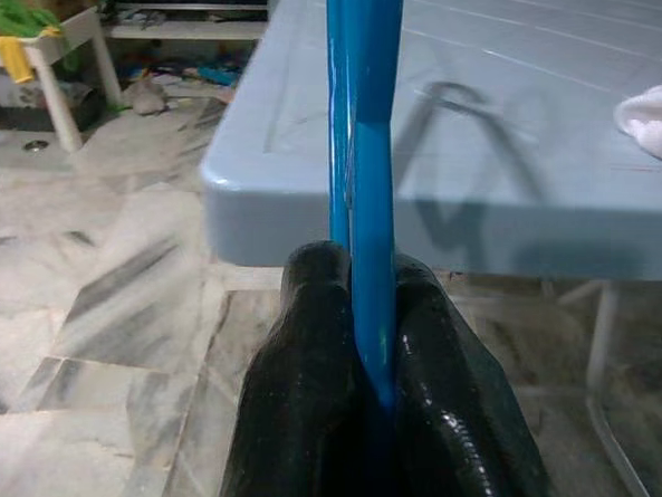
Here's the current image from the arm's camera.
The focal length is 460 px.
Which of the two, the blue bar near (367, 179) or the spot at pixel (285, 134), is further from the camera? Answer in JSON.
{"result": "spot at pixel (285, 134)"}
Given the spot at pixel (478, 98) and the spot at pixel (77, 258), return the one closer to the camera. Answer in JSON.
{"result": "spot at pixel (478, 98)"}
From where the camera is, is the spot at pixel (550, 228) the more distant one compared to the spot at pixel (338, 250)? Answer in JSON.
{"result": true}
The spot at pixel (478, 22) or the spot at pixel (387, 22), farther from camera? Answer in JSON.
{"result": "spot at pixel (478, 22)"}
